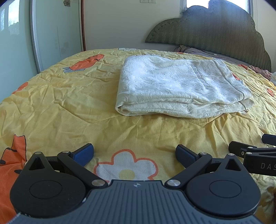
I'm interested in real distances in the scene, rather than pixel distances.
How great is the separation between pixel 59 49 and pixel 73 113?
1.076 m

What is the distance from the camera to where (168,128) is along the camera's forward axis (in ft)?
0.578

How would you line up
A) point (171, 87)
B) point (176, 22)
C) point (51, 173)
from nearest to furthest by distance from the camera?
point (51, 173), point (171, 87), point (176, 22)

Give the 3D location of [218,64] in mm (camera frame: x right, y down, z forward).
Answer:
(231, -144, 287)

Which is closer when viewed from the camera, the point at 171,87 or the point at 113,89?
the point at 171,87

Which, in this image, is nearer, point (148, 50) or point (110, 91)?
point (110, 91)

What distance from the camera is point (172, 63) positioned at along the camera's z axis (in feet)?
1.005

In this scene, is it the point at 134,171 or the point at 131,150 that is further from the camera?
the point at 131,150

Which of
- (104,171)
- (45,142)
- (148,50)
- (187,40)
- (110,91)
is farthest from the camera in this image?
(187,40)

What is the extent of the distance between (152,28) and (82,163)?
1.487 m

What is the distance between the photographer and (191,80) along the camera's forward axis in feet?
0.831

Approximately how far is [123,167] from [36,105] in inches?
9.06

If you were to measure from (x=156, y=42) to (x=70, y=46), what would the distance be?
3.031 ft

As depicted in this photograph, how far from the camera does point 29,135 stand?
146 mm

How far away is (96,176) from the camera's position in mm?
66

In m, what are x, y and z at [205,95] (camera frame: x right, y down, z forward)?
(0.121, -0.036, 0.200)

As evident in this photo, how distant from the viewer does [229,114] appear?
0.208 meters

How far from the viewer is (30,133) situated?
5.90 inches

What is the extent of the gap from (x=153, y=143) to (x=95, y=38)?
1.560 meters

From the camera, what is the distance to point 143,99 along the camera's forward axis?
0.581 feet

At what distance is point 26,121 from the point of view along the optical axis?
0.558ft

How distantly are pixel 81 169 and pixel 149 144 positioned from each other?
0.315 ft

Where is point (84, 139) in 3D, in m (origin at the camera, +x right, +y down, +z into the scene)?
(-0.067, 0.031, 0.155)
